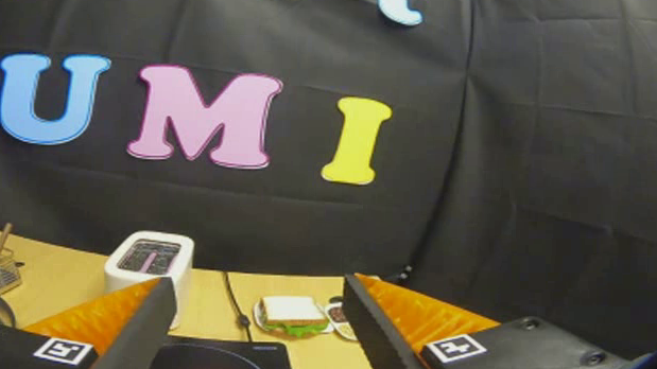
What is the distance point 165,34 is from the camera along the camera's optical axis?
25.19 inches

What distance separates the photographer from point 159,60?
2.148ft

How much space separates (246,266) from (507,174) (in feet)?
2.660

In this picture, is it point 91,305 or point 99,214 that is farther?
point 99,214

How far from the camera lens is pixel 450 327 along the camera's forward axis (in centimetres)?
9.5

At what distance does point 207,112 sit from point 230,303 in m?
0.495

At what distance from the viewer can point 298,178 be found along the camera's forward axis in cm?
82.1

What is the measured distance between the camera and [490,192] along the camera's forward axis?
34.21 inches

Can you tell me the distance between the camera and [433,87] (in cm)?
89.1

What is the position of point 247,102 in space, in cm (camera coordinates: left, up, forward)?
(18.8, 22.4, 73.1)

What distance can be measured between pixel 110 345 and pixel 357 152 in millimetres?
814

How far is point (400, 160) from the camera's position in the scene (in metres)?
0.907

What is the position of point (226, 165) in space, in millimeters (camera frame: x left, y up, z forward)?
(246, 51, 756)

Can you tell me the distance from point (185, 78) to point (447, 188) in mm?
836

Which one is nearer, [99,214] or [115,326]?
[115,326]

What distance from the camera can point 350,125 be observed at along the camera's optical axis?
2.732 ft

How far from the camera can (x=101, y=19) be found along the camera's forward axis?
566mm

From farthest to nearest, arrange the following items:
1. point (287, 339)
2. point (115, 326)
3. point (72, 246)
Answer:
point (72, 246)
point (287, 339)
point (115, 326)

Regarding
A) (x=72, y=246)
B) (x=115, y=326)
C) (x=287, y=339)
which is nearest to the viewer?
(x=115, y=326)

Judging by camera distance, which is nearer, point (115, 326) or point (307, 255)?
point (115, 326)

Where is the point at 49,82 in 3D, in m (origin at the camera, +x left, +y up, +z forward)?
(0.718, 0.310, 0.557)

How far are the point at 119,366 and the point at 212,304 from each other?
55.5 centimetres

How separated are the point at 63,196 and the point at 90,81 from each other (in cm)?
37.2
